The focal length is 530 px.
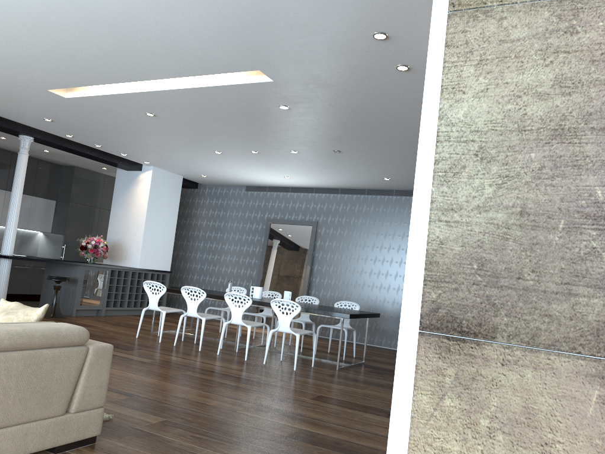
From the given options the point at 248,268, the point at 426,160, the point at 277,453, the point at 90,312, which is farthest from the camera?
the point at 248,268

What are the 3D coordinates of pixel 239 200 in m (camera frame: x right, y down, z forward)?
(-1.41, -0.60, 11.78)

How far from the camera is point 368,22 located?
151 inches

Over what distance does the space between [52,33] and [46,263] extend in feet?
19.9

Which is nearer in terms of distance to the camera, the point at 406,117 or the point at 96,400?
the point at 96,400

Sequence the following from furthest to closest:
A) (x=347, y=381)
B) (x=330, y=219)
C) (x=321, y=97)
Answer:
(x=330, y=219)
(x=347, y=381)
(x=321, y=97)

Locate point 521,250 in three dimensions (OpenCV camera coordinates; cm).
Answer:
(61, 7, 148)

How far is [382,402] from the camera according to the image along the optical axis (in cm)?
519

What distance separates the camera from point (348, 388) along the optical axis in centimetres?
570

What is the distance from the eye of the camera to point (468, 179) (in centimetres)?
157

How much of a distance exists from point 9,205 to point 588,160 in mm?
8978

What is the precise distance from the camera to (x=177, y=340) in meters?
7.72

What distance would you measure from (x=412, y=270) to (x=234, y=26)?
2.65 meters

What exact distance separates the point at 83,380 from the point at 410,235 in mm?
2033

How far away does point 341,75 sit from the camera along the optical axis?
15.9 ft

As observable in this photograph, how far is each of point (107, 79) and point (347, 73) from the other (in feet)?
8.79

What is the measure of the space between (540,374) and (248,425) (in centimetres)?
288

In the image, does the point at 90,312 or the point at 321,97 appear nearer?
the point at 321,97

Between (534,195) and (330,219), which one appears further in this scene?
(330,219)

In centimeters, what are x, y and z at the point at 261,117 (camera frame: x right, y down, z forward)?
(-49, -134, 644)

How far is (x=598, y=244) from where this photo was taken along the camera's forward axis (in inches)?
55.1

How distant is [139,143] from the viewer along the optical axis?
8.69 m

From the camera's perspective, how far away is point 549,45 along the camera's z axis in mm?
1523
